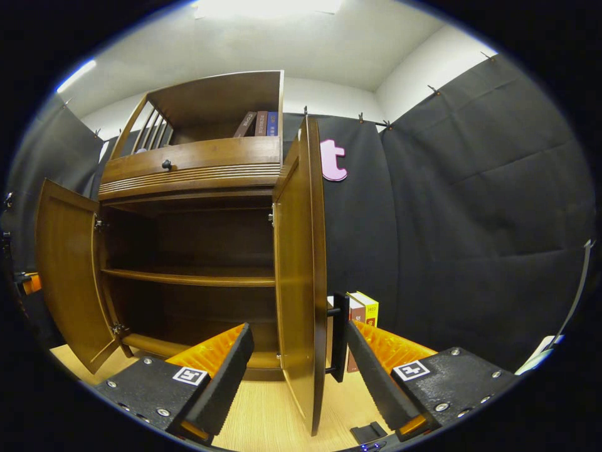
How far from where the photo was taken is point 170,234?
27.47 inches

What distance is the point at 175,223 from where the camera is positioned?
2.323 feet

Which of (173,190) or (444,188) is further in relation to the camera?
(444,188)

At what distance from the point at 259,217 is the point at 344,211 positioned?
429mm

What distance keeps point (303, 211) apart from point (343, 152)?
99.7cm

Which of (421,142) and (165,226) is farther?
(421,142)

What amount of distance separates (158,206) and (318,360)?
1.953 ft

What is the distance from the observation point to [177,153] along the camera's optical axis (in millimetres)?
412

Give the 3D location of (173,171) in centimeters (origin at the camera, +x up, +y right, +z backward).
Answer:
(15.6, -31.3, -40.3)

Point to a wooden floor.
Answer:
(263, 421)

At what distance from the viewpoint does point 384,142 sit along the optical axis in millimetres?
1149

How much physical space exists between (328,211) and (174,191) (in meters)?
0.693

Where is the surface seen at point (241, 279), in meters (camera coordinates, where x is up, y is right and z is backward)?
(-0.137, -0.135, -0.421)

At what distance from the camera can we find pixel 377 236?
950mm

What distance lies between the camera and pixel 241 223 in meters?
0.738

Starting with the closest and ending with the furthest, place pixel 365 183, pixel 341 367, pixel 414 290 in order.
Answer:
pixel 341 367 → pixel 414 290 → pixel 365 183

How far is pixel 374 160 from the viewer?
3.426ft

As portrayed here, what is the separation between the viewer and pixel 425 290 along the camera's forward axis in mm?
763
